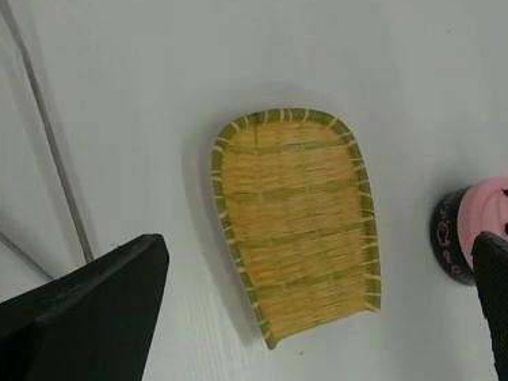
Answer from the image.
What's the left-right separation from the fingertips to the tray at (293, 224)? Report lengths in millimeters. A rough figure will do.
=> 21 millimetres to the left to line up with the tray.
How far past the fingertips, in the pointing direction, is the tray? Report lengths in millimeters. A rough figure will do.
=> I'd say 220 millimetres.
